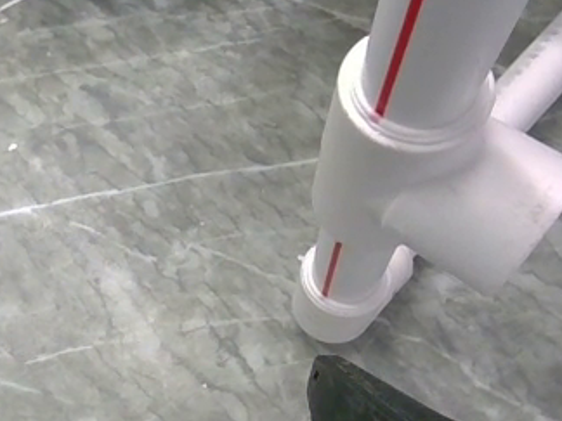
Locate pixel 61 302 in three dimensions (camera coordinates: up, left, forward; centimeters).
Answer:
(-4.2, 10.0, 33.2)

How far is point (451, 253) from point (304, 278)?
0.106 meters

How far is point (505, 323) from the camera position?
0.343 meters

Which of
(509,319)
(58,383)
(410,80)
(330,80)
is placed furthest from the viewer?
(330,80)

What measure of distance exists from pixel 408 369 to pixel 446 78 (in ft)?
0.642

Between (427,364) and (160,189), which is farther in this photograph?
(160,189)

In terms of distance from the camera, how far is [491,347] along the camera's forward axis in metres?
0.338

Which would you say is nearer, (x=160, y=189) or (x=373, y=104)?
(x=373, y=104)

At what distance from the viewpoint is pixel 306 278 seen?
0.957 feet

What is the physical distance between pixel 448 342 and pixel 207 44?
0.190 metres

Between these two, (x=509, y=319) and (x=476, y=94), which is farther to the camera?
(x=509, y=319)

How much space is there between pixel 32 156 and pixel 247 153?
10.7 centimetres

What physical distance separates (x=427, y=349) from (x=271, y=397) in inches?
2.72

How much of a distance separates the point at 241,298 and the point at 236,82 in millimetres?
116

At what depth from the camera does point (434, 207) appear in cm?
18.8

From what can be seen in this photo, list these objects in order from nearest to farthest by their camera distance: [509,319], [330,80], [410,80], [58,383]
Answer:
[410,80] → [58,383] → [509,319] → [330,80]

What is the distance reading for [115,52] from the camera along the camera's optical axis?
15.56 inches

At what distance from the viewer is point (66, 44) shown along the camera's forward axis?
0.397 m

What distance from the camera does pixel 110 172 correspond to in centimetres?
36.4

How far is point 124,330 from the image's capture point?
329 mm

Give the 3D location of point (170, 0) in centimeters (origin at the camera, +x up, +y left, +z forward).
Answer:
(11.3, 6.0, 41.2)

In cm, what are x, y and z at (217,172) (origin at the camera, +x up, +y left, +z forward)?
(1.8, 3.1, 36.7)

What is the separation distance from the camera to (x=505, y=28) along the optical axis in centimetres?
15.1
